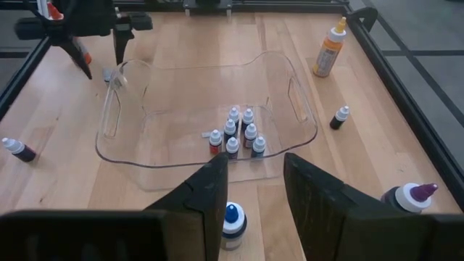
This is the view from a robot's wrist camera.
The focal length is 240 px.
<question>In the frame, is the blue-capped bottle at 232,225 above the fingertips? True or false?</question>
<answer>false</answer>
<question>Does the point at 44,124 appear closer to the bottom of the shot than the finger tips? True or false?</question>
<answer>false</answer>
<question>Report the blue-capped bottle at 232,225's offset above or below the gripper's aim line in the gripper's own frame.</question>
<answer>11.2 cm down</answer>
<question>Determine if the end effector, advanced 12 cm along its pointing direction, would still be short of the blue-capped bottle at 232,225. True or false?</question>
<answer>false</answer>
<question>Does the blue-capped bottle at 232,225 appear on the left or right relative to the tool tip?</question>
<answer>left</answer>
